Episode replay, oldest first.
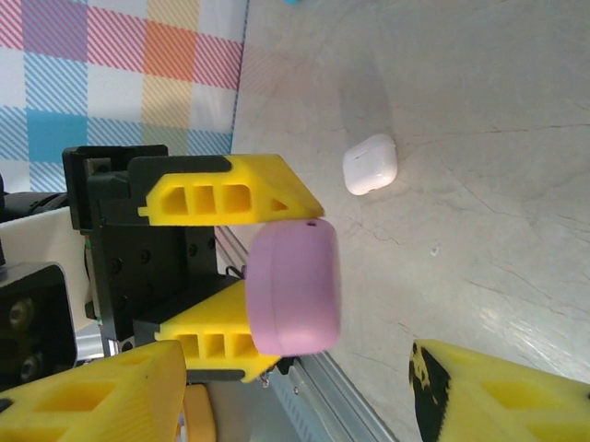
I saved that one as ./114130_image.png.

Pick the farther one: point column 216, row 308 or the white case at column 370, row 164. the white case at column 370, row 164
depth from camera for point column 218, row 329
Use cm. 13.7 centimetres
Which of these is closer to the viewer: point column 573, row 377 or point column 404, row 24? point column 573, row 377
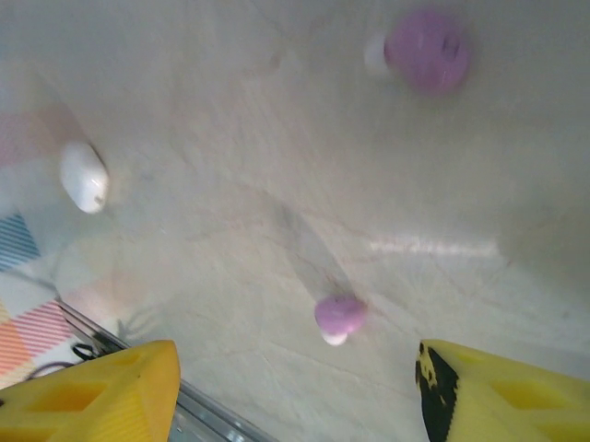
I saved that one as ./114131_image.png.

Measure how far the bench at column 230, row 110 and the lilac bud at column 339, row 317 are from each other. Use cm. 10.1 centimetres
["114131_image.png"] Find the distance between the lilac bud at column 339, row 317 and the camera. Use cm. 14.8 centimetres
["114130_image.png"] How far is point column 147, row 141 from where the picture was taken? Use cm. 68.3 centimetres
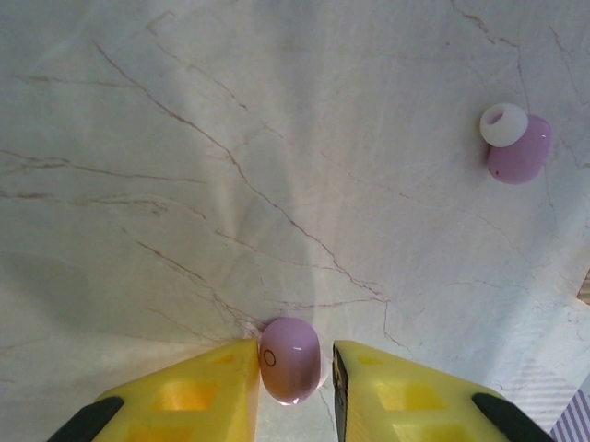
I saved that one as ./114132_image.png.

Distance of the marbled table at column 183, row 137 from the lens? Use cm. 6.5 centimetres
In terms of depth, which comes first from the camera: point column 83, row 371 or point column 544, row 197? point column 83, row 371
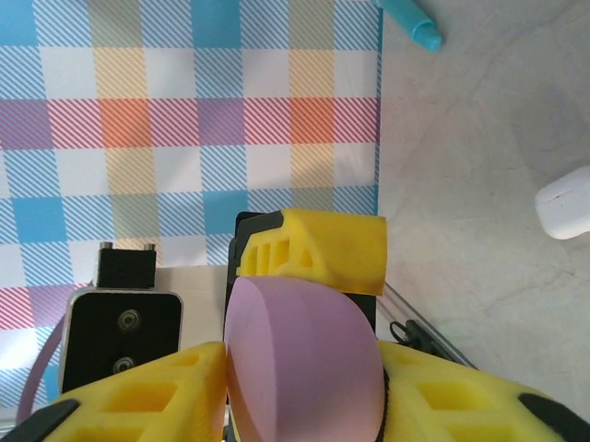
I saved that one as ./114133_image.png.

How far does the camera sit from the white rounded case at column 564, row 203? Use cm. 26.6 centimetres
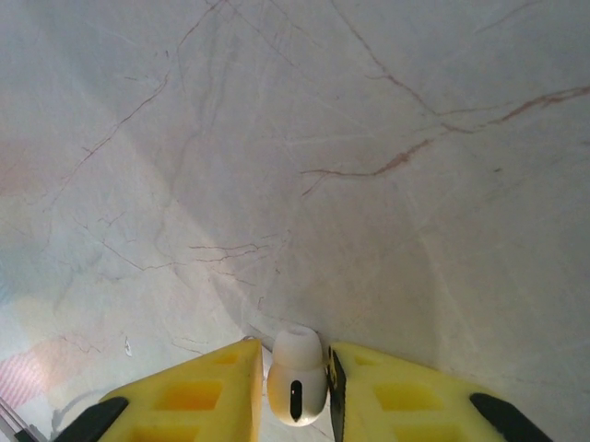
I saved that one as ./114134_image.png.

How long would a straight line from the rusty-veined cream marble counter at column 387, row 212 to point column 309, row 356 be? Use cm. 4.2 centimetres
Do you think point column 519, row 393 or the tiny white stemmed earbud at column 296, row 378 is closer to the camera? point column 519, row 393
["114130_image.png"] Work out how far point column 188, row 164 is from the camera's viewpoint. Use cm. 13.1 centimetres
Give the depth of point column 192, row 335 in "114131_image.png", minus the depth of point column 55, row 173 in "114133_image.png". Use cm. -37.5 centimetres
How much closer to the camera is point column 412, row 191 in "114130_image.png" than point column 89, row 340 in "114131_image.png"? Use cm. 29.2 centimetres
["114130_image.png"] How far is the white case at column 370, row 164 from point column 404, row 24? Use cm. 11.9 centimetres
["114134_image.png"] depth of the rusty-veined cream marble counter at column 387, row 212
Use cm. 7.3 centimetres
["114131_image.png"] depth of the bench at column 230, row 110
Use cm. 16.2 centimetres
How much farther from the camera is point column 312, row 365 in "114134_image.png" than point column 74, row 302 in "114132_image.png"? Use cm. 2.4 centimetres
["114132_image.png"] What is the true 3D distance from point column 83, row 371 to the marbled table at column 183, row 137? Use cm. 5.1 centimetres
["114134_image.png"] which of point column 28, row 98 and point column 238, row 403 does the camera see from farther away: point column 28, row 98
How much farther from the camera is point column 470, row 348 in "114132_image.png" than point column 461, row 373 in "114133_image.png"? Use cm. 10.7 centimetres
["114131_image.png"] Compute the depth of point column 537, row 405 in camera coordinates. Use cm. 6.9 centimetres
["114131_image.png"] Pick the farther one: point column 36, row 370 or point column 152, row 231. point column 36, row 370
